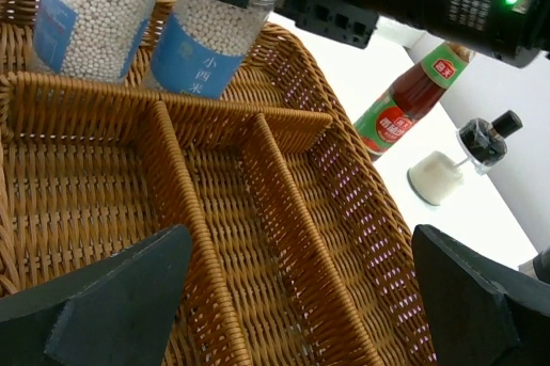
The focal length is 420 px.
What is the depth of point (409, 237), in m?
0.354
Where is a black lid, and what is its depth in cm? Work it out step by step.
Pixel: (508, 123)
Edge pixels: (497, 131), (518, 117)
Span in pixels = sqrt((518 - 497)**2 + (131 - 117)**2) = 25 px
Actual span ~ 2.7 cm
Distance = focal length * actual span / span in pixels = 420 * 2.7 / 25 = 45.4 cm
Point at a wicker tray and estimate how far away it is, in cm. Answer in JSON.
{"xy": [300, 339], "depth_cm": 29.8}
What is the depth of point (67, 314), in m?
0.078
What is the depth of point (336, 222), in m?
0.393
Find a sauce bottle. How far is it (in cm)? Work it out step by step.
Pixel: (419, 89)
Edge pixels: (396, 79), (428, 111)
Span in pixels = sqrt((428 - 396)**2 + (111 - 79)**2) = 45 px
Actual span ~ 4.8 cm
Distance = focal length * actual span / span in pixels = 420 * 4.8 / 45 = 44.8 cm
